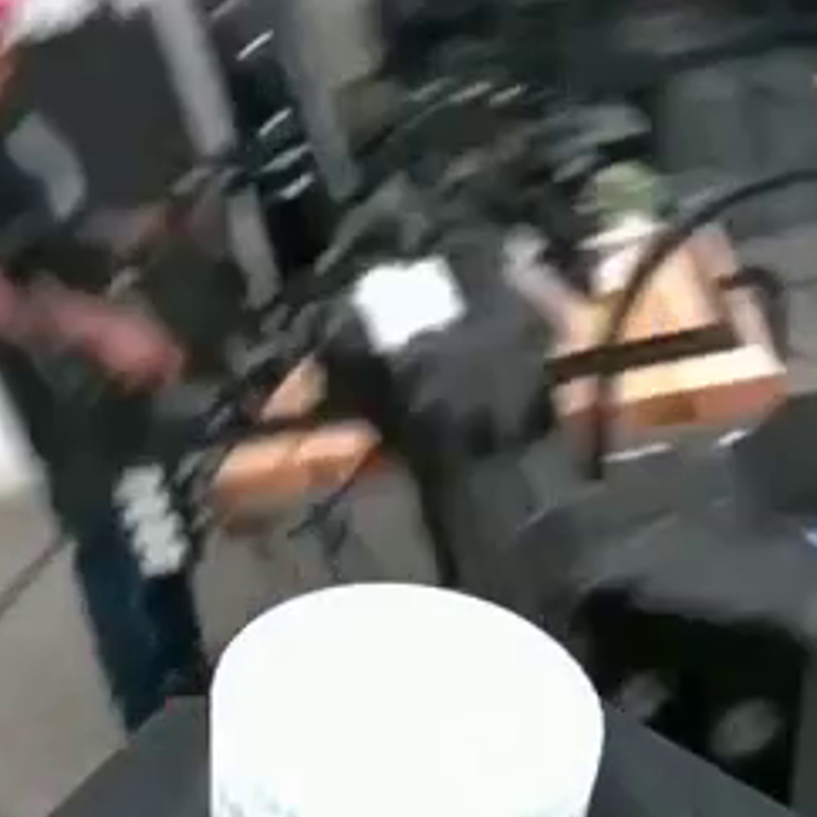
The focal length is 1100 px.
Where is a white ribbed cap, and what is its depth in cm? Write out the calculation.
Position in the image: (403, 707)
Endpoints: (211, 776), (592, 776)
Size in pixels = 592 - 211 = 381 px
Actual size: about 3.0 cm
Distance from the camera = focal length * actual size / size in pixels = 1100 * 3.0 / 381 = 8.7 cm
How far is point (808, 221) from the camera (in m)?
4.63
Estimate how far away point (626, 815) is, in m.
0.08
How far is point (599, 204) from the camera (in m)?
2.27
